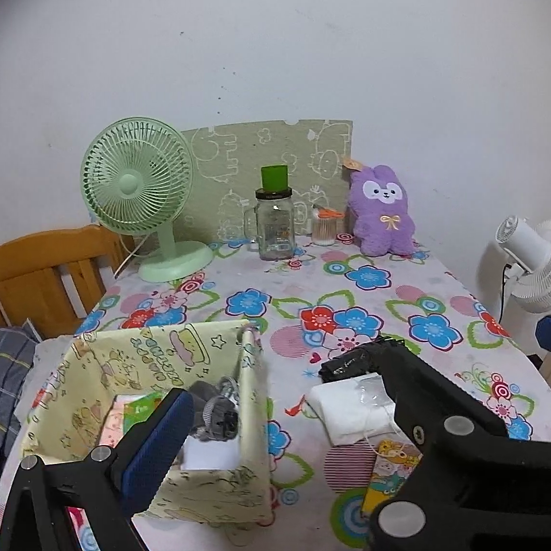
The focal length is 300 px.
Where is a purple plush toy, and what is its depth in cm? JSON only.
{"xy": [383, 214], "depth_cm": 59.4}
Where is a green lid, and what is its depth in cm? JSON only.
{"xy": [274, 179], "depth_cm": 52.6}
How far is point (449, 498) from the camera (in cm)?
4.1
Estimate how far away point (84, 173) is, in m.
0.364
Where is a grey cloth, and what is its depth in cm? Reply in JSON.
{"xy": [215, 412], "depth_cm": 24.0}
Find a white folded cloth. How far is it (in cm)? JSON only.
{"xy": [351, 412], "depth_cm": 25.7}
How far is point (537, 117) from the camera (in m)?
0.581
